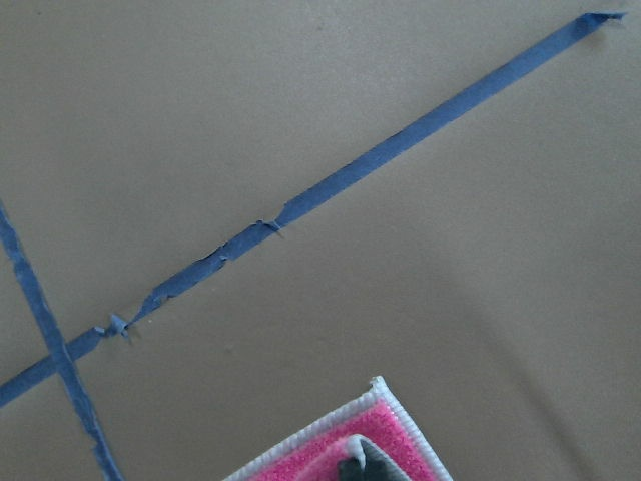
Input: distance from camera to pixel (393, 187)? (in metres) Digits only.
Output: 0.225
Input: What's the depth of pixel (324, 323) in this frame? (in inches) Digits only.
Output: 8.7
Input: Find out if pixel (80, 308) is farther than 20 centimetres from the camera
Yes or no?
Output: Yes.
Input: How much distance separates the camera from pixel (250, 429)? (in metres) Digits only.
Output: 0.219
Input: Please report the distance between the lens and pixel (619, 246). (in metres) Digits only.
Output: 0.204
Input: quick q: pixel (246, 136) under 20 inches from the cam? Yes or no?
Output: Yes.
